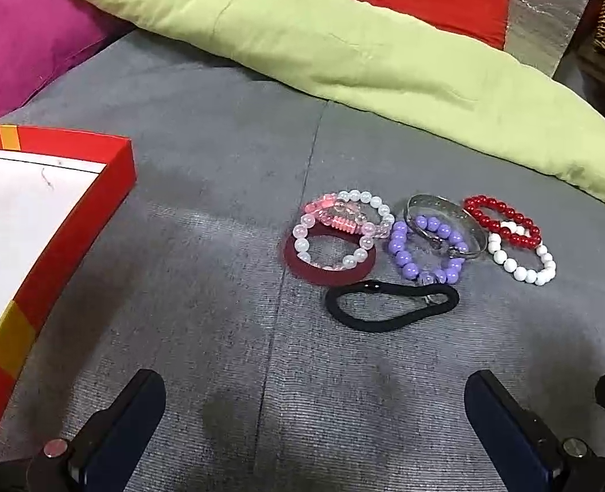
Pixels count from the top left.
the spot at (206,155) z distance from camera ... 0.240 m
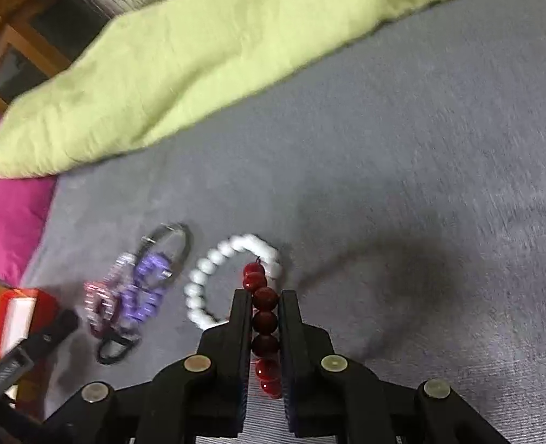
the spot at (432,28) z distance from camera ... 0.216 m
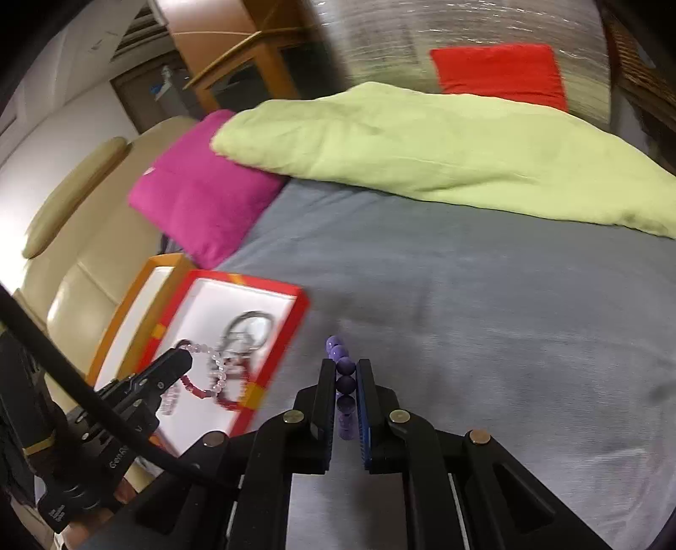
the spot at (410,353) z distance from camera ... 0.231 m
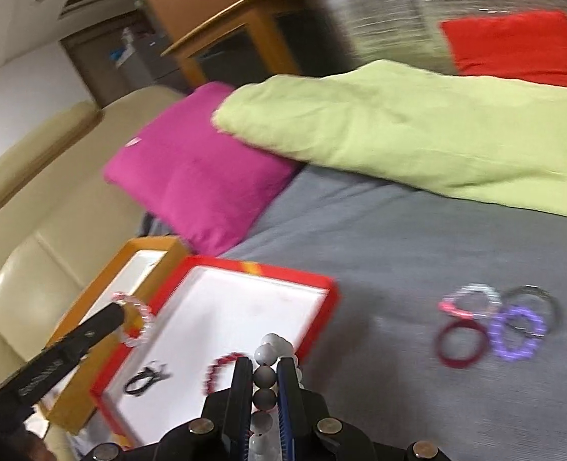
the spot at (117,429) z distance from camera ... 0.266 m
